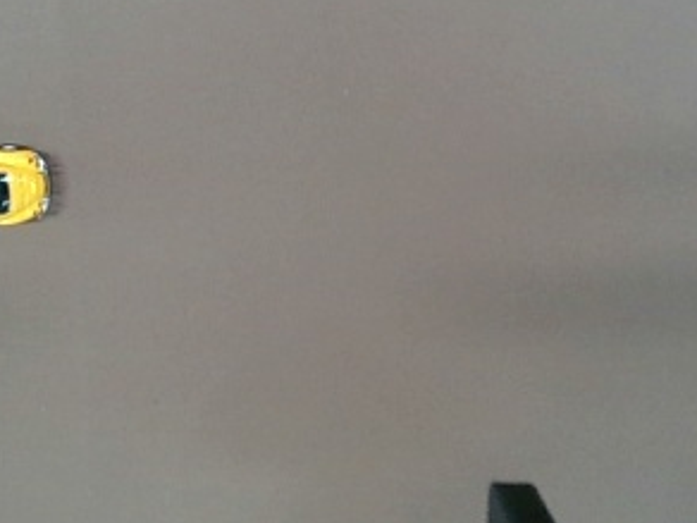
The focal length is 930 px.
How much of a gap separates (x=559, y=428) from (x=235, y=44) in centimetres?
31.7

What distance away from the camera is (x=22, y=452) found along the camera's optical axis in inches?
23.92

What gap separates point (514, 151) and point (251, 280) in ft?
0.582

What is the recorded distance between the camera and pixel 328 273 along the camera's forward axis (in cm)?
57.4

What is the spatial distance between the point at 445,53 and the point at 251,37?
0.371 feet

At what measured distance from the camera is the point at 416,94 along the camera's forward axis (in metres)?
0.541

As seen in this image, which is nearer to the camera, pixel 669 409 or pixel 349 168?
pixel 349 168

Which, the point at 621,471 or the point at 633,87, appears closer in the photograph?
the point at 633,87

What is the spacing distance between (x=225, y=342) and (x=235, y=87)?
6.38 inches

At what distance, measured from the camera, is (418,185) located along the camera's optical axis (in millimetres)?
558

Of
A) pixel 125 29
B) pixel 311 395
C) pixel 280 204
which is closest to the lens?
pixel 125 29

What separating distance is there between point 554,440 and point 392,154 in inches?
8.50

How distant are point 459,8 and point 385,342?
210 mm

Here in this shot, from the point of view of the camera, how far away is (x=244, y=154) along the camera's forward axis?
54.9 centimetres

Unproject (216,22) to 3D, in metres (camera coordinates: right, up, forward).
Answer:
(-0.077, 0.139, 0.523)

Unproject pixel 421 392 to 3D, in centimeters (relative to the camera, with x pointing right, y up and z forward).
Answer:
(4.5, -8.2, 60.2)

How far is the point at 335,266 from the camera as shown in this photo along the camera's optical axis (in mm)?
573

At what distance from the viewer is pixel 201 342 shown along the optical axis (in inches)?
23.10

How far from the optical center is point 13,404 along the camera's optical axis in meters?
0.597

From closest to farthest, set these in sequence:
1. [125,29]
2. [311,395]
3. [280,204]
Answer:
1. [125,29]
2. [280,204]
3. [311,395]

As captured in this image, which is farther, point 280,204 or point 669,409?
point 669,409

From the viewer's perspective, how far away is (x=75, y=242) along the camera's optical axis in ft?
1.848

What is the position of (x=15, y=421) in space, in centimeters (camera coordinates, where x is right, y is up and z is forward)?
(-21.7, -10.4, 60.0)
